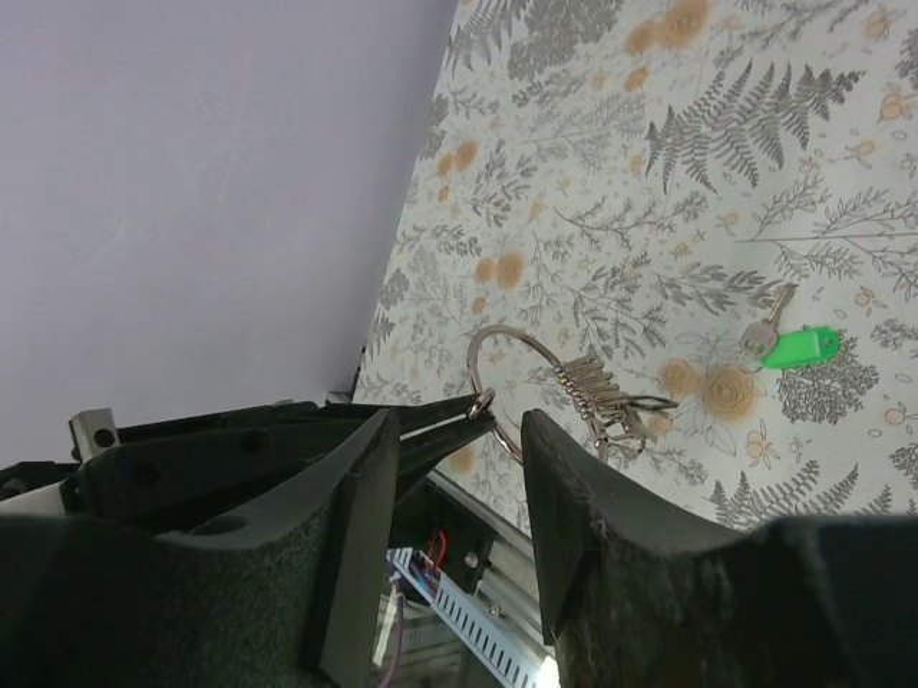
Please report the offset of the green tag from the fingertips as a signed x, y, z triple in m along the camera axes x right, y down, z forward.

(0.218, -0.020, 0.204)

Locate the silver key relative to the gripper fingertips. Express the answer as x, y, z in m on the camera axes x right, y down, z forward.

(0.201, -0.027, 0.227)

